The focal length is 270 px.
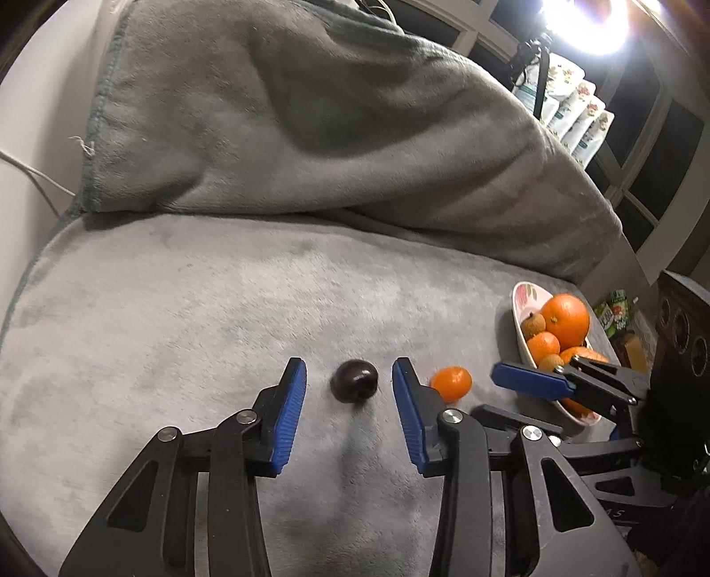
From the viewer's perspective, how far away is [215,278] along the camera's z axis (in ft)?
0.537

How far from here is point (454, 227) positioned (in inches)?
11.42

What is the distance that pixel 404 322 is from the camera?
7.85 inches

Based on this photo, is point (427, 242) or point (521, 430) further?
point (427, 242)

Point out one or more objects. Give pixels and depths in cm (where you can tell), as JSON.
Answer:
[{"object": "dark round fruit", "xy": [354, 381], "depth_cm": 13.9}, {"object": "window", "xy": [634, 100]}]

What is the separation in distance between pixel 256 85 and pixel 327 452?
9.77 inches

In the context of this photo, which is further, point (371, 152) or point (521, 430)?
point (371, 152)

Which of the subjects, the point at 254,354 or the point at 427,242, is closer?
the point at 254,354

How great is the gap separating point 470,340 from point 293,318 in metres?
0.147

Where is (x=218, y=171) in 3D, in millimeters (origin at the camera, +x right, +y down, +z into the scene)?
(-102, -97, 180)

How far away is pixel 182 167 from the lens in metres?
0.164

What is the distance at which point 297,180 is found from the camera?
0.661 feet

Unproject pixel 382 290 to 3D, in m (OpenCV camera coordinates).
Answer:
(0.026, -0.004, 0.214)

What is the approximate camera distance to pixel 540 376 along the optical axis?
0.138m

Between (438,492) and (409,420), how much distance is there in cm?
8.1

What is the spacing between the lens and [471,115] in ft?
0.644

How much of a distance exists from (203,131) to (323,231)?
0.134 metres

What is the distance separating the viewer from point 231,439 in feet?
0.214
